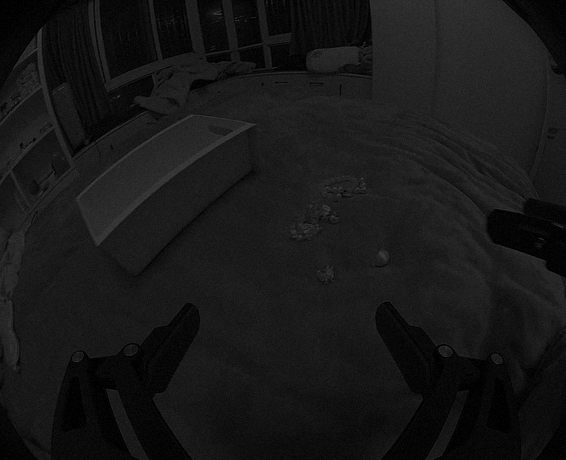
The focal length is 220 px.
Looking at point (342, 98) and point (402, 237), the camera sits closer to point (402, 237).
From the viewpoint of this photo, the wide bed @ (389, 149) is 40.9 cm away.
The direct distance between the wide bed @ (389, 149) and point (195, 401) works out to 54.8 cm.
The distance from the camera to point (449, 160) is 36.7 cm.
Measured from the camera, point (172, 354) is 7.5 cm away.
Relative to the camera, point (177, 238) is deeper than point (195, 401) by 13.6 cm.
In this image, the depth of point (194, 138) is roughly 39.8 cm.
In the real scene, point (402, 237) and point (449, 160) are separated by 31.4 cm, point to point.
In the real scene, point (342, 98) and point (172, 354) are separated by 95.8 cm, point to point.
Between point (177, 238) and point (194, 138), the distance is 24.1 cm.
